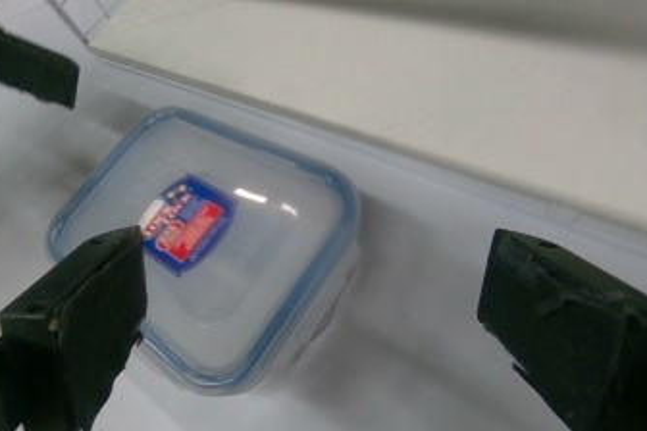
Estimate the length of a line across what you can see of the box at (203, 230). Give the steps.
Actual size ≈ 12.4 cm
Opposite edges: (114, 152), (318, 331)
Apparent size = sqrt((318 - 114)^2 + (331 - 152)^2) = 271 px
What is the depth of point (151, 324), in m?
0.15
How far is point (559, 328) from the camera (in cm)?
7.3
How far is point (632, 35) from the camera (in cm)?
18.2
